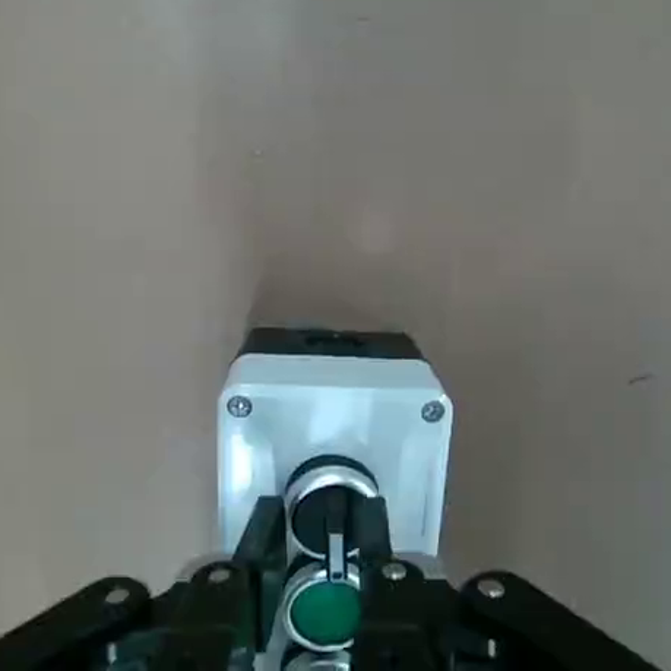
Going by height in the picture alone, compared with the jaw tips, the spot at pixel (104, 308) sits higher.
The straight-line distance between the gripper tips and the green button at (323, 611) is 35 millimeters.
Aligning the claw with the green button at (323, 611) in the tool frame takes 2 millimeters left and 34 millimeters down.
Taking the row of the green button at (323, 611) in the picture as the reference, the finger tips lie above it.
